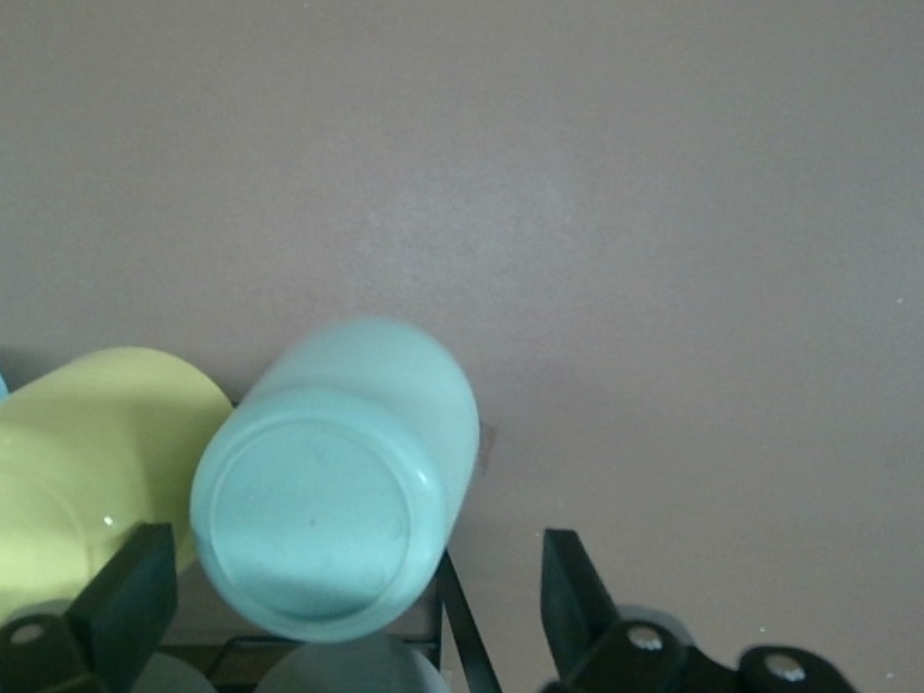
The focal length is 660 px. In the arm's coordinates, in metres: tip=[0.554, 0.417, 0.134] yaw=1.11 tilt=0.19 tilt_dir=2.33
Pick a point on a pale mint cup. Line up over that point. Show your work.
Pale mint cup: pixel (329, 486)
Where the gripper would land: (364, 546)
Offset right in the image ≈ -0.008 m
Offset up in the image ≈ 0.020 m
Image right, in the arm's axes = (cos(yaw), sin(yaw)) = (cos(1.11), sin(1.11)) = (0.445, 0.896)
Image up, in the arm's axes = (-sin(yaw), cos(yaw)) = (-0.896, 0.445)
Move = offset right × image right + offset up × image up = -0.008 × (0.445, 0.896) + 0.020 × (-0.896, 0.445) = (-0.021, 0.002) m
New position = tip + move = (0.554, 0.417) + (-0.021, 0.002) = (0.533, 0.419) m
Length of the move = √((-0.021)² + 0.002²) = 0.021 m
Lined up to begin with (within 0.02 m)? 0.021 ≥ 0.02, so no
